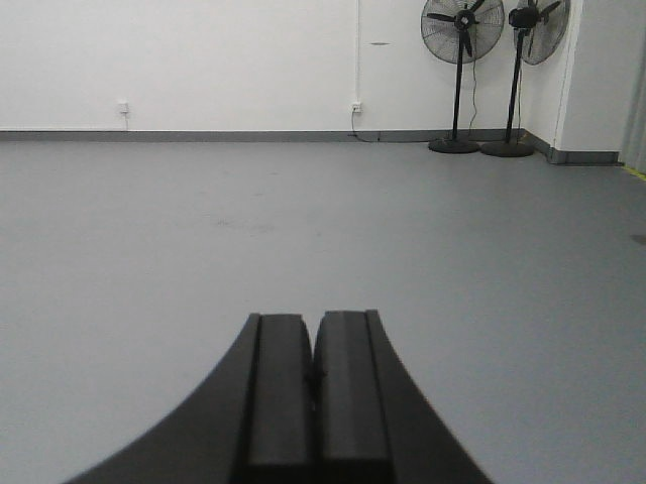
### Is there a white wall in view?
yes

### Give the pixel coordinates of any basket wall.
basket wall not visible

